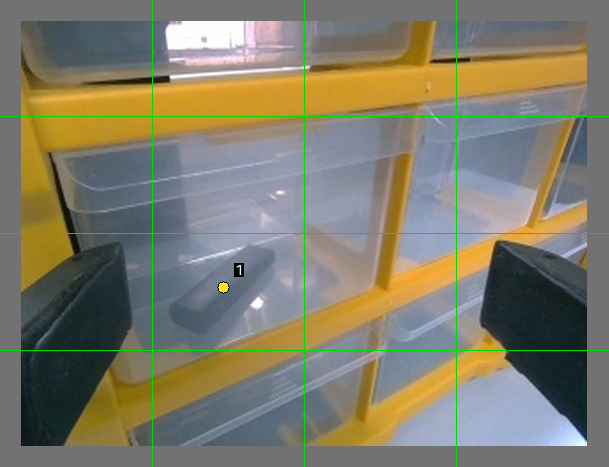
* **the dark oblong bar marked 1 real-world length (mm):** 40
